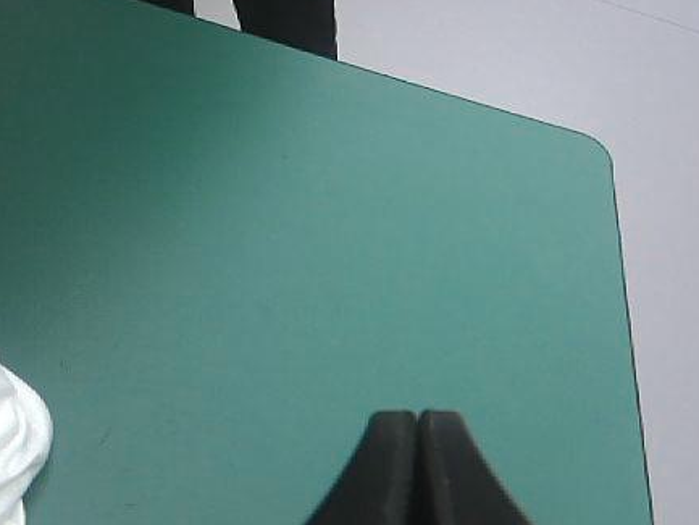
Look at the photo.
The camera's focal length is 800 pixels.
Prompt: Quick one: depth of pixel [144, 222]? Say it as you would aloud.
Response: Fifty-nine centimetres

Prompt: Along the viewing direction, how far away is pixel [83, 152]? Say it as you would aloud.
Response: Sixty-one centimetres

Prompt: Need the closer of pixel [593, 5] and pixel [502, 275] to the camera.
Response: Pixel [502, 275]

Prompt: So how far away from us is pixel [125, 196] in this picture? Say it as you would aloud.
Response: Sixty centimetres

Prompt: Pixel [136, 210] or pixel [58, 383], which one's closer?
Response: Pixel [58, 383]

